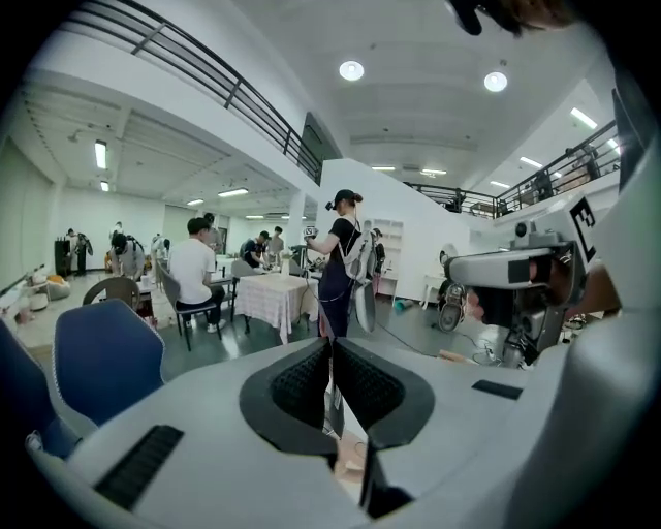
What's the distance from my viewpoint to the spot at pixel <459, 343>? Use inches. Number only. 67.3
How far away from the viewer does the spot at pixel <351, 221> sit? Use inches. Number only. 51.2
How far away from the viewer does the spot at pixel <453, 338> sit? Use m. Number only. 1.870
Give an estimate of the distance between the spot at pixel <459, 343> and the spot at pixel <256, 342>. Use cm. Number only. 268.7
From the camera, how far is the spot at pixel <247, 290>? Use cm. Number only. 157.8
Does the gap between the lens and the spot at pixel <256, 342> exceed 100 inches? no
